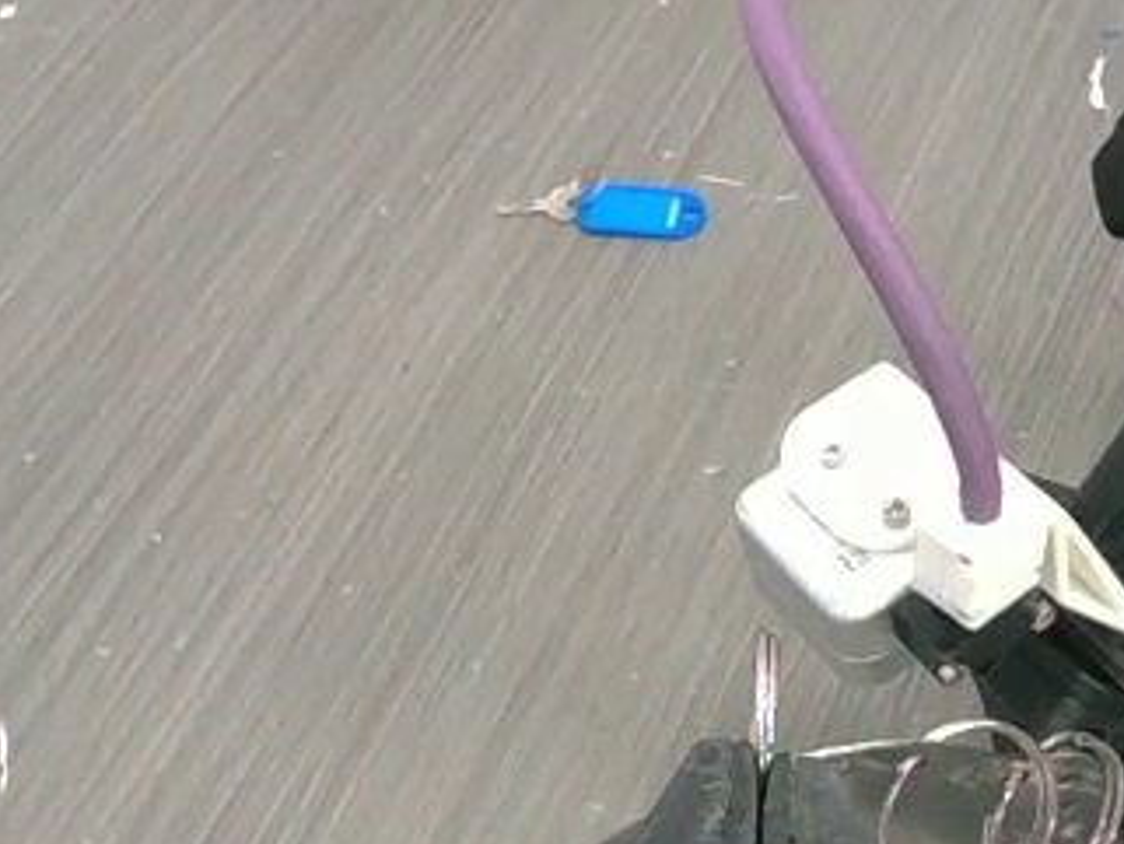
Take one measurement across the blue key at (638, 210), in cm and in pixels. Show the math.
Real size ≈ 4.8 cm
Edge pixels: (575, 206), (705, 216)
Size in the image = √((705 - 575)² + (216 - 206)²) = 130 px
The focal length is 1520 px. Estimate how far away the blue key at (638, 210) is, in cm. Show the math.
Distance = focal length × real size / size in the image = 1520 × 4.8 / 130 = 56.1 cm
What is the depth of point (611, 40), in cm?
60.8
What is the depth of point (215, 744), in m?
0.458
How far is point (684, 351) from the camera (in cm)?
52.3
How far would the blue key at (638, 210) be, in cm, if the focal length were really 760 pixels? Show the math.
Distance = focal length × real size / size in the image = 760 × 4.8 / 130 = 28.1 cm
